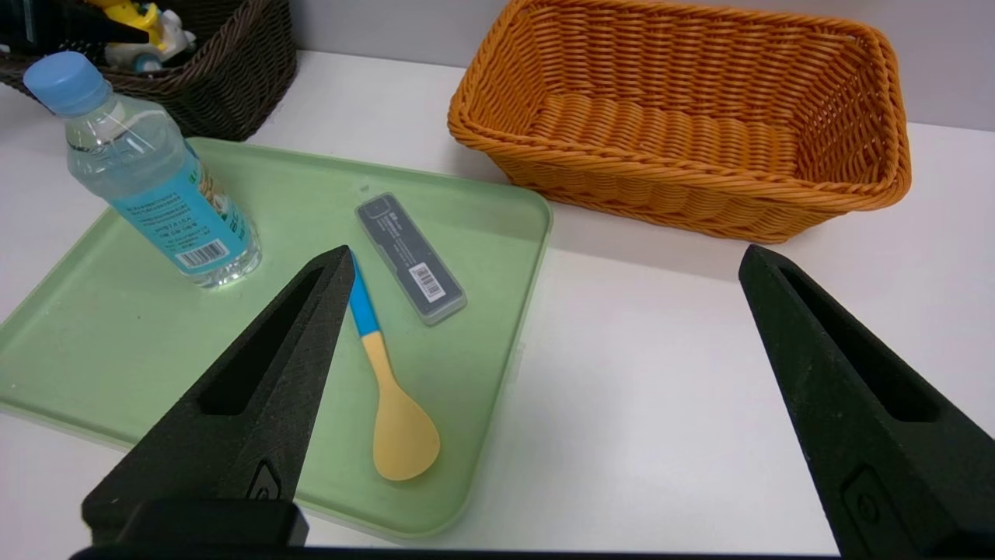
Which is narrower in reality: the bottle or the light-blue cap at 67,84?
the light-blue cap

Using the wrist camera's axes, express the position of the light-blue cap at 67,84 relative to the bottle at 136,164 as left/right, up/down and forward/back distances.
0.011 m left / 0.034 m up / 0.035 m back

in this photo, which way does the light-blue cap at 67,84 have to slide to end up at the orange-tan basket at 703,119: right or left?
right

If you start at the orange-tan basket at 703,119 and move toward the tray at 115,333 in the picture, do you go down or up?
down

